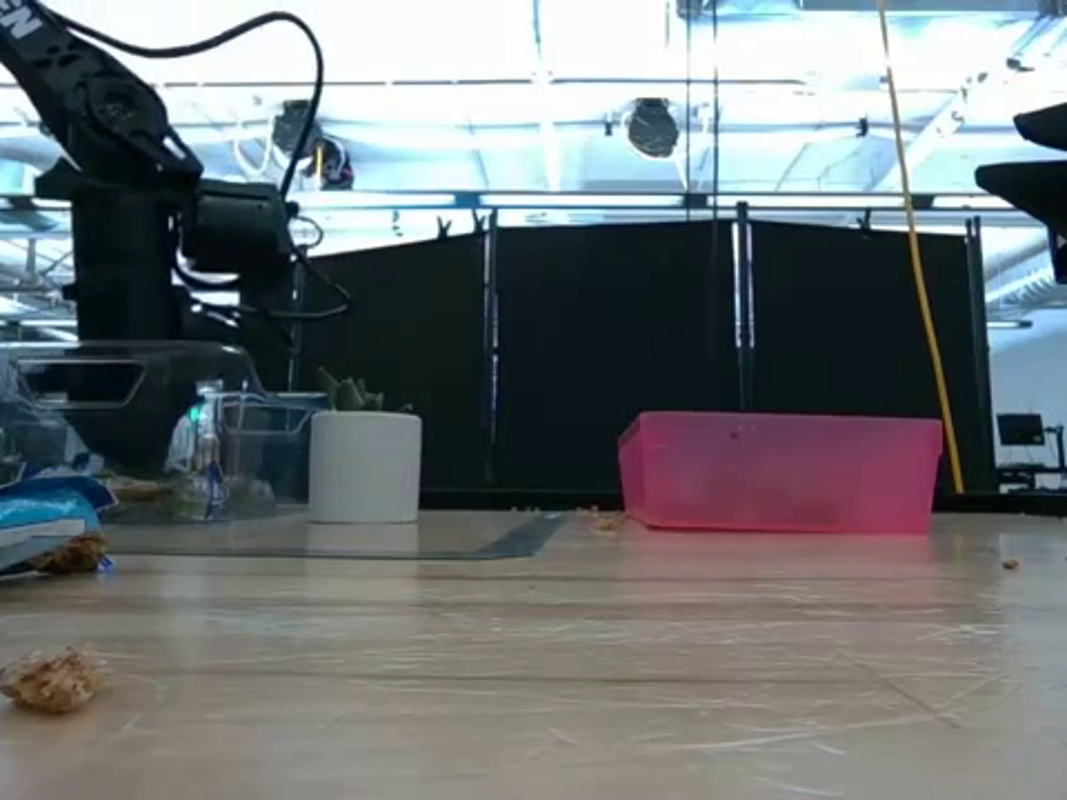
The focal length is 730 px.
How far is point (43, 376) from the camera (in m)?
0.49
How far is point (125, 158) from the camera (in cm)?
47.6
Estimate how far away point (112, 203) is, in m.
0.46
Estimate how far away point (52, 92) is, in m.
0.45
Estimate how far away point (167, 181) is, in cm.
49.1
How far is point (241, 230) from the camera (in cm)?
50.7
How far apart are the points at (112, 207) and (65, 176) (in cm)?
3.2
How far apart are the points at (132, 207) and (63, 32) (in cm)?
11.7
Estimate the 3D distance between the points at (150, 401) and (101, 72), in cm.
21.3
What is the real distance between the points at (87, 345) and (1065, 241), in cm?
61.5
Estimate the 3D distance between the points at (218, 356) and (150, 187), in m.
0.18
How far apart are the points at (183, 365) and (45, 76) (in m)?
0.20
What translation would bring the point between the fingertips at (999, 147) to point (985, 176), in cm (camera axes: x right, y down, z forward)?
0.2, 1.0, 1.6
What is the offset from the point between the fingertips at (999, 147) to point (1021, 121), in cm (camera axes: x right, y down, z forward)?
-0.1, -0.6, -2.1
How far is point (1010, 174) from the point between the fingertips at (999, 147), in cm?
2.4
